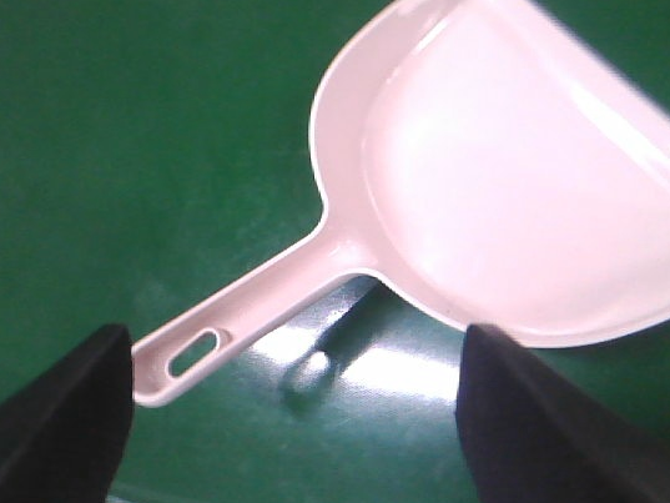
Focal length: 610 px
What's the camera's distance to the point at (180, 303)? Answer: 0.398 meters.
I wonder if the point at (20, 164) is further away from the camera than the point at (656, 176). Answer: Yes.
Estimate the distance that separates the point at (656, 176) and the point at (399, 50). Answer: 0.157 meters.
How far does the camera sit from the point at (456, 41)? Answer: 0.368 meters.
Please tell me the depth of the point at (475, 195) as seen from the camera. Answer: 0.345 meters.
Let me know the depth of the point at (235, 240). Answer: 0.395 meters.
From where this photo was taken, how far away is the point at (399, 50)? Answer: 0.369 meters.
